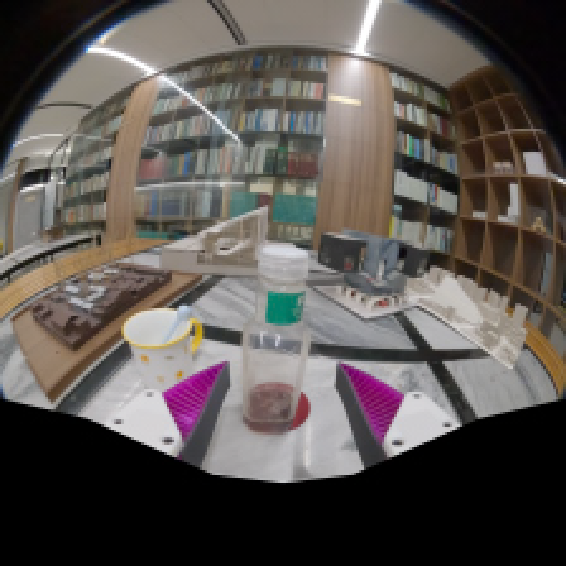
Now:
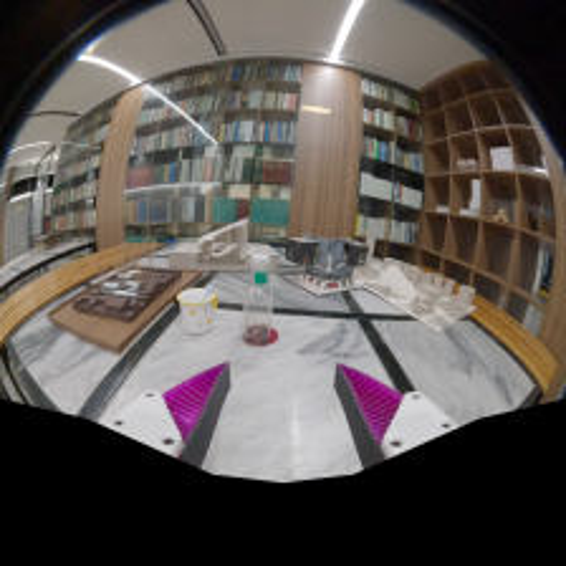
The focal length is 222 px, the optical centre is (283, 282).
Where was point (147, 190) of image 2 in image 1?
[160, 183]
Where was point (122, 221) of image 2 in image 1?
[133, 214]
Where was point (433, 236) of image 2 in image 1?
[468, 244]
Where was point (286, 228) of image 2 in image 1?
[313, 228]
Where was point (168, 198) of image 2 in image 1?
[182, 191]
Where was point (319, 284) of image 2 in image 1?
[366, 301]
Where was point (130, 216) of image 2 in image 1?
[141, 209]
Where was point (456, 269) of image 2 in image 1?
[494, 282]
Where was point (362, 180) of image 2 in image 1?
[397, 178]
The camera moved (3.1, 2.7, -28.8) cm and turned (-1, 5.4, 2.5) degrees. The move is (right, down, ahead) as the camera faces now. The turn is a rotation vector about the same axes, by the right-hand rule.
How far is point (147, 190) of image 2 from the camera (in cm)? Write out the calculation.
Match in image 1: (160, 183)
Lens distortion: too large to triangulate
Estimated depth: about 225.1 cm
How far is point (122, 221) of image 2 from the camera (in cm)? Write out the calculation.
Match in image 1: (133, 214)
Lens distortion: too large to triangulate
Estimated depth: about 235.4 cm
